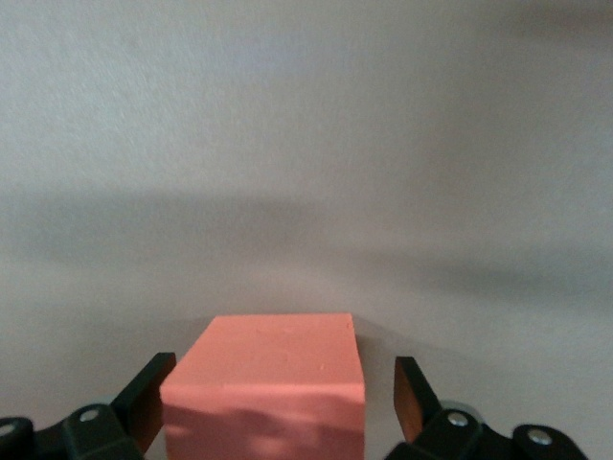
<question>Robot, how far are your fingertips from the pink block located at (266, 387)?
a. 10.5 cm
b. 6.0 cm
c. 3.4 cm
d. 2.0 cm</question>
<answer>b.</answer>
